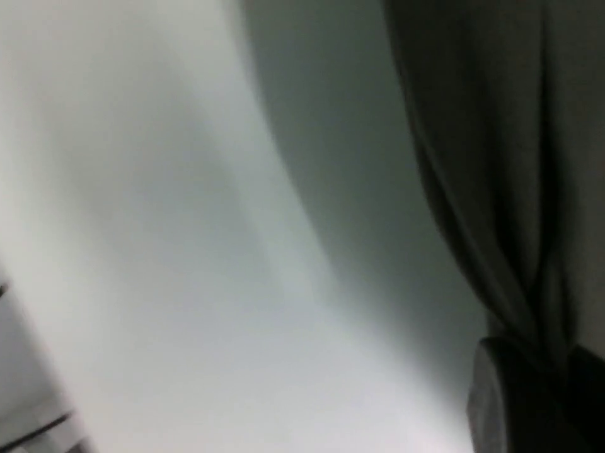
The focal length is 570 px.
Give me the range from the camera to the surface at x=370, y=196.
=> 0.199 metres
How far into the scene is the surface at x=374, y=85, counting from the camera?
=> 0.192 metres
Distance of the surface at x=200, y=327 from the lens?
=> 0.209 metres
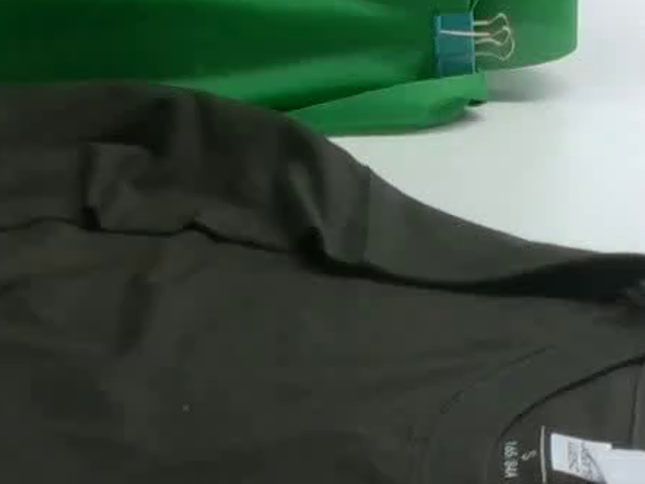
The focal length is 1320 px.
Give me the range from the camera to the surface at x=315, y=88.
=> 0.677 metres
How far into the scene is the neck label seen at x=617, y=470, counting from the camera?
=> 0.422 metres
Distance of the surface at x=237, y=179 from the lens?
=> 0.596 metres
